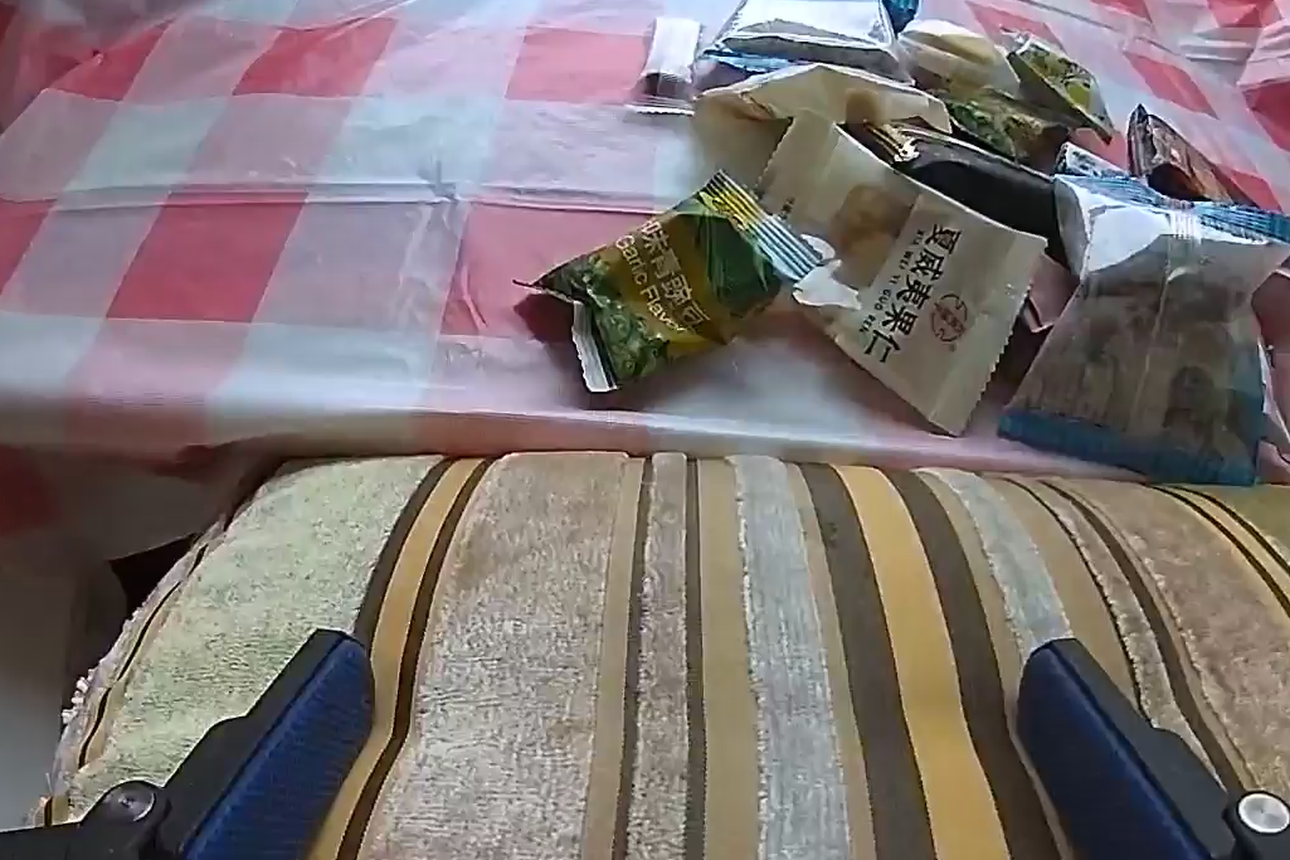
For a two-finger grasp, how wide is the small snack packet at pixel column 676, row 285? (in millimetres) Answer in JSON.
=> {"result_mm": 37}
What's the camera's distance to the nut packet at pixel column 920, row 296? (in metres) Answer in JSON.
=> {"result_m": 0.201}
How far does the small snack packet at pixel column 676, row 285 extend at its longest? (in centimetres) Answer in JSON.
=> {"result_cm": 6.4}
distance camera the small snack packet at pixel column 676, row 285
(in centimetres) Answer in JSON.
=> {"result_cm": 20.1}
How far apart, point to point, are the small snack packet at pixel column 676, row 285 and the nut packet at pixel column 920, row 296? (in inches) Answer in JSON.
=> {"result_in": 2.6}
